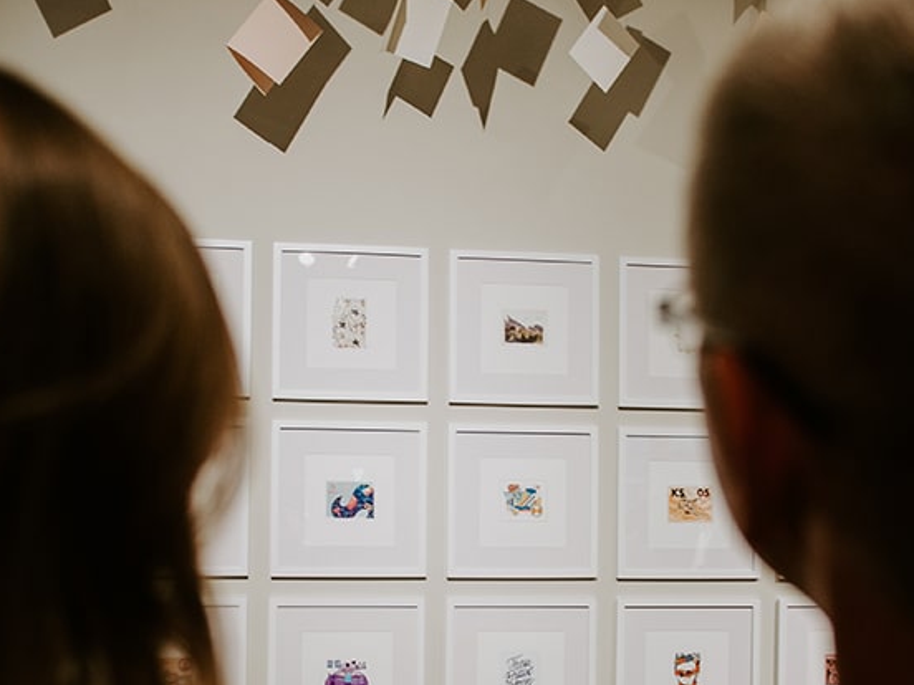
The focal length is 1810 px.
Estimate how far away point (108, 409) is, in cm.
184.2
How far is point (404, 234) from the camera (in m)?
3.397
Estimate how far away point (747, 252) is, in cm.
169.5
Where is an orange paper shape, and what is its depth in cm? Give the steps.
Pixel: (272, 40)
Endpoints: (250, 78), (295, 5)
Size in pixels = √((295 - 250)² + (78 - 5)²) = 86 px
Real size ≈ 15.9 cm
Depth = focal length × real size / size in pixels = 1810 × 15.9 / 86 = 334.6 cm
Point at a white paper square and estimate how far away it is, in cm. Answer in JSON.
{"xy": [423, 23], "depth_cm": 339.9}
